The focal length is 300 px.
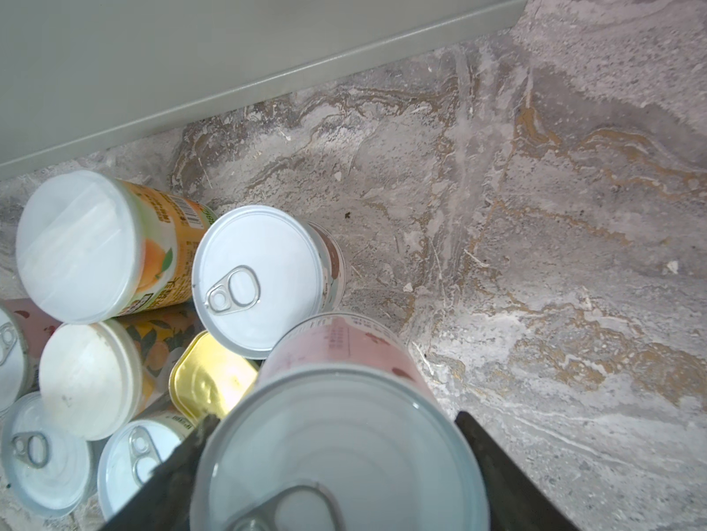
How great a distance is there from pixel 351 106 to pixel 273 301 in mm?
137

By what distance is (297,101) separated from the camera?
0.210m

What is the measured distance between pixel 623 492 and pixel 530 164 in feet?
0.606

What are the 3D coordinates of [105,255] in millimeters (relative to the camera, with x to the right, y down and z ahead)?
(-124, -5, 138)

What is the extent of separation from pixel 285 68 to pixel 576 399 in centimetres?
26.0

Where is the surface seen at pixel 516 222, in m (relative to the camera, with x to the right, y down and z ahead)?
(0.099, -0.025, 0.189)

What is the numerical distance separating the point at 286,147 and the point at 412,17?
10.6cm

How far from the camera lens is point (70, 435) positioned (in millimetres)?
174

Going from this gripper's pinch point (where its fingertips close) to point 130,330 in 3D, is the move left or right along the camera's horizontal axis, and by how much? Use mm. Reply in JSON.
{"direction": "left", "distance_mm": 122}

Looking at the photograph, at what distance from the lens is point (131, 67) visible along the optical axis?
15.9 cm

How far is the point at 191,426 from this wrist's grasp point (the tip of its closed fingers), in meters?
0.122

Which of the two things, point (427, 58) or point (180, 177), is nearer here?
point (427, 58)

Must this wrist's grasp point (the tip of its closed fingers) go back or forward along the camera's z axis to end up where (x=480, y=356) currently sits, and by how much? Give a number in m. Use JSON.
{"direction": "forward", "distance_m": 0.099}

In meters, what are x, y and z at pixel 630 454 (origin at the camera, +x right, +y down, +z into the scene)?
(0.157, 0.100, 0.182)

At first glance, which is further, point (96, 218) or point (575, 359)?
point (575, 359)

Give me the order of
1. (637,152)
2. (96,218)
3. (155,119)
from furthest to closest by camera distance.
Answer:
(155,119), (637,152), (96,218)

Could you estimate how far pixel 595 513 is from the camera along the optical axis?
0.609ft

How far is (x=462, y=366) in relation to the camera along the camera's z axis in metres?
0.196

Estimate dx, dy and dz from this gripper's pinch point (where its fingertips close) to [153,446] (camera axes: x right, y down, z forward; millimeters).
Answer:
(-108, 49, 70)

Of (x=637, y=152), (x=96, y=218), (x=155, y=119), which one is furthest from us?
(x=155, y=119)

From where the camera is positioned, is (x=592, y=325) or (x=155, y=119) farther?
(x=155, y=119)

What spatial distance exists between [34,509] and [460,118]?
0.363 meters

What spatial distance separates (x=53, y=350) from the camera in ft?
0.518

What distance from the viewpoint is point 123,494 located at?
0.168 m

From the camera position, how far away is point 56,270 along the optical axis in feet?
0.463

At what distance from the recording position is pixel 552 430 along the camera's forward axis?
18.8cm

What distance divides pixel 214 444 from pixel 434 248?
160 mm
